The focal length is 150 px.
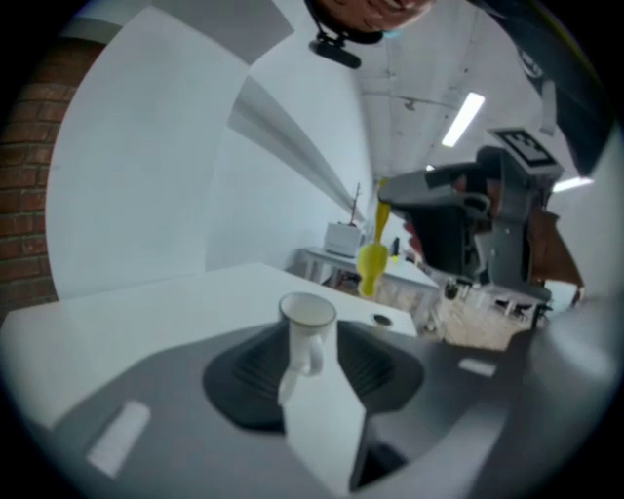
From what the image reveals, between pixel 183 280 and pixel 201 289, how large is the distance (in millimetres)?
76

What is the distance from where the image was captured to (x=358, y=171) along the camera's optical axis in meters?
2.095

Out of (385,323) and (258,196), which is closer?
(385,323)

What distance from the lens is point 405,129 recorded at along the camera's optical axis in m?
2.129

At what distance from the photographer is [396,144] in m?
2.702

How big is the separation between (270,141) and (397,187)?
836mm

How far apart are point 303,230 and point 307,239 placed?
13.7 centimetres

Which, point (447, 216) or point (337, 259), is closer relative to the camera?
point (447, 216)

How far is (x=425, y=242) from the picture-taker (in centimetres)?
12.9

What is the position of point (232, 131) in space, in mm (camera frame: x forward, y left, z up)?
(477, 346, 510)

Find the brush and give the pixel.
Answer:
(371, 261)

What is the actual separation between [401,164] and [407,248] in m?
2.665

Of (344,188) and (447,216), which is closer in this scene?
(447,216)

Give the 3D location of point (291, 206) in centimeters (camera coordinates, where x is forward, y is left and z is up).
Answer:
(103.1, 16.5, 32.1)

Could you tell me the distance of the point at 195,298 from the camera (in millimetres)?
260

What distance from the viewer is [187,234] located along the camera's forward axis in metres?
0.325

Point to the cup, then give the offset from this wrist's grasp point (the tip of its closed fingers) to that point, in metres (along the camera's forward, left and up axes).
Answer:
[308,331], offset (0.035, 0.014, -0.034)

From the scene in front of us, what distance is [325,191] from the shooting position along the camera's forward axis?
1.508 metres

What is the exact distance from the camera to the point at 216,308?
25.6 centimetres
